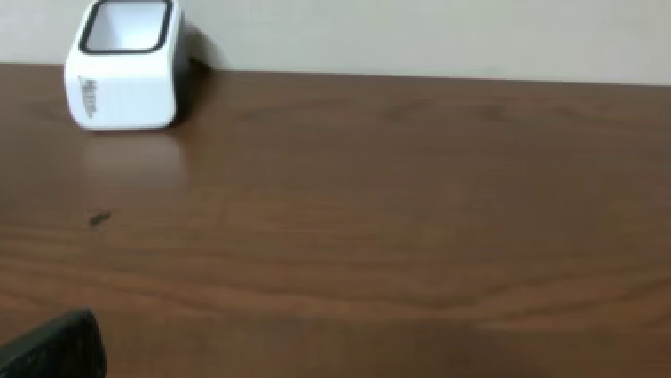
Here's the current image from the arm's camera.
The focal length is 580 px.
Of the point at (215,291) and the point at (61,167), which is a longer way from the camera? the point at (61,167)
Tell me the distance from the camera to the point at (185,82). 22.5 inches
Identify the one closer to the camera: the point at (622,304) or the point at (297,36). the point at (622,304)
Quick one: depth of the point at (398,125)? 20.1 inches
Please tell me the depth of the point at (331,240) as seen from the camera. 15.1 inches
